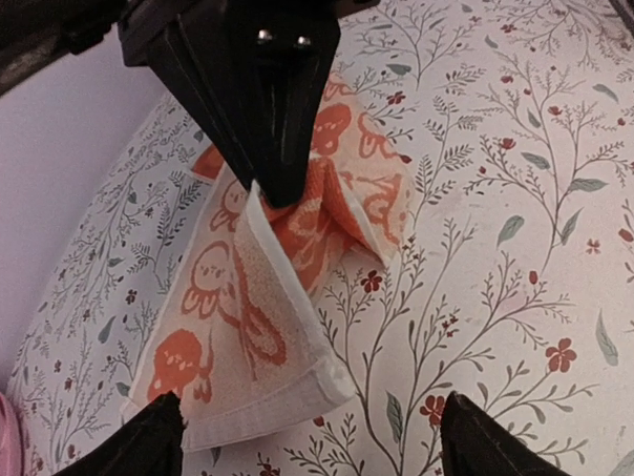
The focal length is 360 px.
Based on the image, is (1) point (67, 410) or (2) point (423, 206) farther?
(1) point (67, 410)

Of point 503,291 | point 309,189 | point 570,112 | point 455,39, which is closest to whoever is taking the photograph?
point 309,189

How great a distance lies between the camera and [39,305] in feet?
1.311

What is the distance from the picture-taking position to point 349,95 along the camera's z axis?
31.7 centimetres

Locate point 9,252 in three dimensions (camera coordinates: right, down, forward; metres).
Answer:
(-0.436, 0.022, 0.379)

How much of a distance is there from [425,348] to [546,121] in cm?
19.3

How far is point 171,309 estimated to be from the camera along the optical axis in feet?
0.920

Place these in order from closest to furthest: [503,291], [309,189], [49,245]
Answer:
[309,189], [503,291], [49,245]

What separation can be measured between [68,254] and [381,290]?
0.445 meters

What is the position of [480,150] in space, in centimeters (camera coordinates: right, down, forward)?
(12.0, -6.3, 23.9)

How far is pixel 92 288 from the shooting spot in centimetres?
35.4

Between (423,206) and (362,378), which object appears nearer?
(362,378)

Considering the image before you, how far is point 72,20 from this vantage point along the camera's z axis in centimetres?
6.3

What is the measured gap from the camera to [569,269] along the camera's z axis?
17.1 centimetres

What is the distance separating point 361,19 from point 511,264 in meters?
0.393

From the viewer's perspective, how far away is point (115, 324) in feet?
0.999

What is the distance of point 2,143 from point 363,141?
48.9 centimetres

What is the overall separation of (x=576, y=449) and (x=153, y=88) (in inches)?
29.01

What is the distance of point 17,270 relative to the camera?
39.0cm

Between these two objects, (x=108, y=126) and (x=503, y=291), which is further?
(x=108, y=126)

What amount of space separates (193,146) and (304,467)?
0.367 meters

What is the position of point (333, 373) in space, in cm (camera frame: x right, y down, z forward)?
(0.5, 4.0, 10.1)

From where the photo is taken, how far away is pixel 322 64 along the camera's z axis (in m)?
0.134
